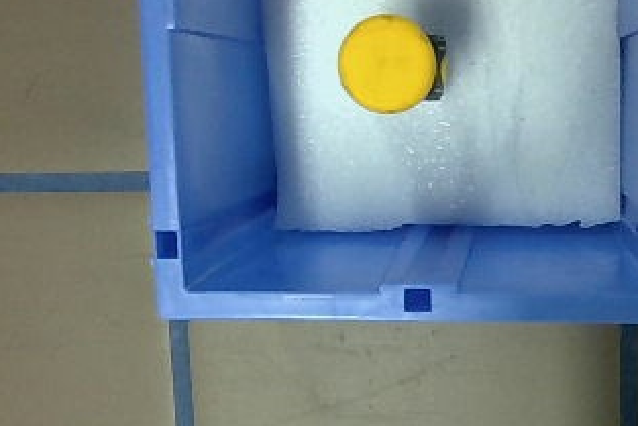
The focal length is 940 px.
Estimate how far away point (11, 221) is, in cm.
50.4
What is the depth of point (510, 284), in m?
0.363
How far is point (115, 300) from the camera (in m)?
0.506
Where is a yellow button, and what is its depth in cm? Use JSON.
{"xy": [386, 54], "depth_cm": 36.9}
